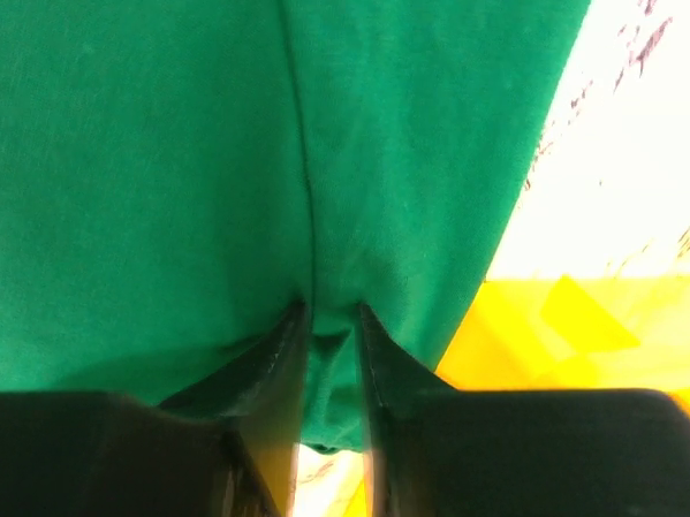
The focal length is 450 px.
[request] depth from camera for the spot at column 289, row 304
(in cm) A rough figure will do.
[reply] 14 cm
[request] From where this photo was taken, how far away is the spot at column 388, row 498 in cm? A rough figure will do.
[reply] 6 cm
[request] Please tell me the depth of the spot at column 658, row 56 as seen from the camera. (in cm) A rough figure will do.
[reply] 14 cm
[request] Pick the farther one: the spot at column 247, row 454 or the spot at column 636, row 488.
[reply] the spot at column 247, row 454
[request] What's the range from the camera to the spot at column 561, row 303 in cm? A rough figure will do.
[reply] 17 cm
[request] please estimate depth for the spot at column 391, row 377
(in cm) A rough figure will do.
[reply] 9 cm
